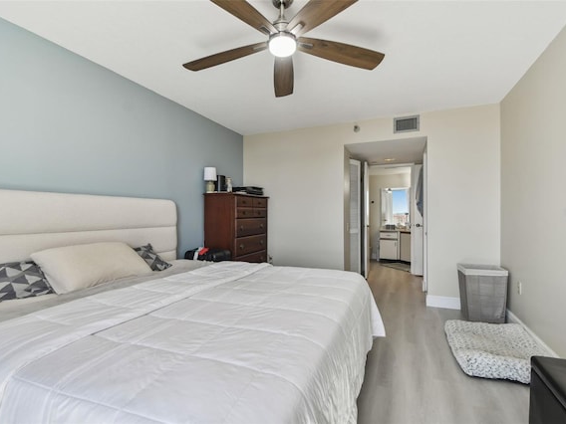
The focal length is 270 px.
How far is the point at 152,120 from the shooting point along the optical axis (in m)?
2.97

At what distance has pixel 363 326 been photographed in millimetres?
1798

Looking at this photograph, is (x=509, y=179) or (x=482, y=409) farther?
(x=509, y=179)

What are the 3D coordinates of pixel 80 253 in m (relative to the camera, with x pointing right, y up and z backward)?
(-1.40, -0.29, -1.87)

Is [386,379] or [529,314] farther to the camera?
[529,314]

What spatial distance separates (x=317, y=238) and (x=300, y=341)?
10.5 ft

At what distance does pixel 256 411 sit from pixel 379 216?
7283 mm

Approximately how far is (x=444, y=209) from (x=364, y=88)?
6.22ft

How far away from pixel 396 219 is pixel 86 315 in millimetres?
7311

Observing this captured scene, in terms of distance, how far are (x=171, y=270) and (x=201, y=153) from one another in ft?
6.12

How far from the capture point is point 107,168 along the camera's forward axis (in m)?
2.50

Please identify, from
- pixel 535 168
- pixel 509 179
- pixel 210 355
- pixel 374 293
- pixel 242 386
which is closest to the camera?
pixel 242 386

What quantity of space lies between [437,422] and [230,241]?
2.65m

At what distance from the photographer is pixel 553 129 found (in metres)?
2.09

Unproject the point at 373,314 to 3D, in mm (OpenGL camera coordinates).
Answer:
(722, -818, -2191)

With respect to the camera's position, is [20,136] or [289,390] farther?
[20,136]

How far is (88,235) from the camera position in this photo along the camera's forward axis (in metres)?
2.20

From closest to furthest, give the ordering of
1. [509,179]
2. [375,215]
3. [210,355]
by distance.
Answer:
[210,355]
[509,179]
[375,215]

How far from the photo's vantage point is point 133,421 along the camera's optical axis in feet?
2.17

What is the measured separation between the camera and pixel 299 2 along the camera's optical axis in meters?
1.72

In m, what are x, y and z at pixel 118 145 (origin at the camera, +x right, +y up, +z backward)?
(-1.58, 0.63, -2.60)

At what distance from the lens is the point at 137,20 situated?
6.20 feet

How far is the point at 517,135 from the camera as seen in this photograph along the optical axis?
2772 mm
